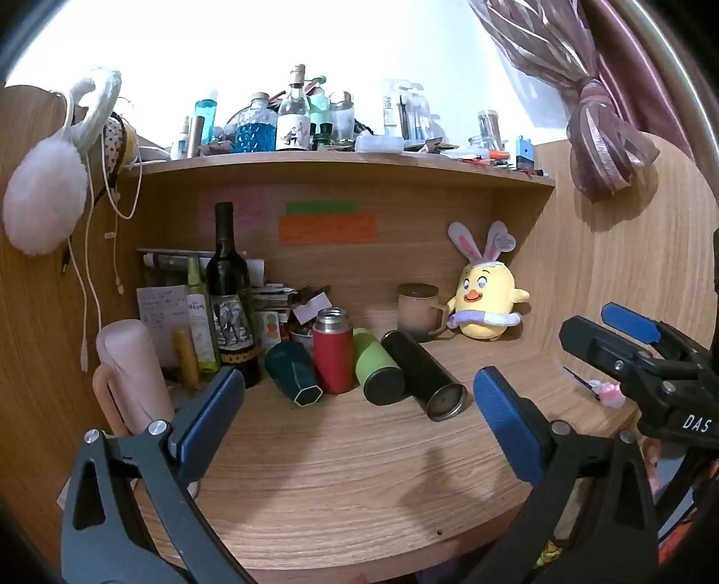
**Question:** Which direction, left or right, would you tug the yellow plush chick to get it farther from the middle of the image?
a) right
b) left
**Answer:** a

**Question:** Which of the yellow plush chick or the wine bottle @ (x=228, y=276) would a ball rolled straight from the camera at constant speed take longer to hit, if aimed at each in turn?
a) the yellow plush chick
b) the wine bottle
**Answer:** a

**Question:** Reading the scene right to left like a line of text, which comes first, the yellow plush chick or the green bottle @ (x=198, y=303)?
a) the yellow plush chick
b) the green bottle
**Answer:** a

**Question:** If the green cup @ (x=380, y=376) were spun around to face directly toward the green bottle @ (x=198, y=303), which side of the picture would it be facing, left or right?
a) left
b) right
**Answer:** a

**Question:** With +z pointing forward from the camera, does the beige mug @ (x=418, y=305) have the greater z coordinate compared with the green bottle @ (x=198, y=303)?
a) no
b) yes
**Answer:** b

**Question:** For the beige mug and the wine bottle @ (x=228, y=276) to be equally far from the camera by moving only the beige mug, should the beige mug go away from the camera or toward the camera?
a) away from the camera
b) toward the camera
**Answer:** b

